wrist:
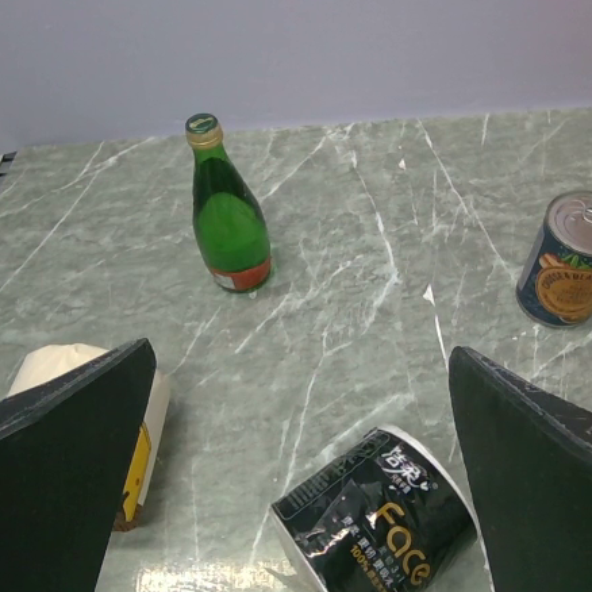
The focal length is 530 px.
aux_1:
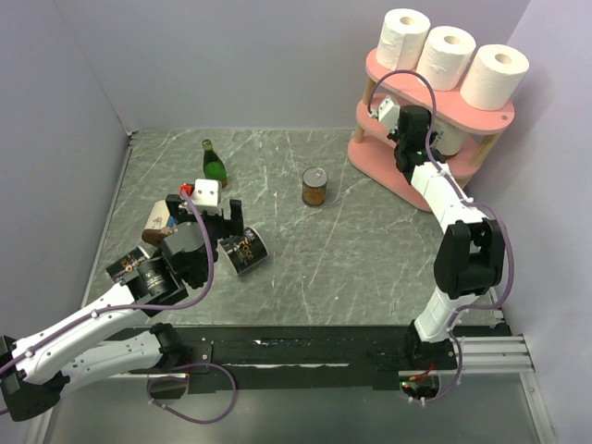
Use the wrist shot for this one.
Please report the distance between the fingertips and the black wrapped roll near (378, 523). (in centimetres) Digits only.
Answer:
20.6
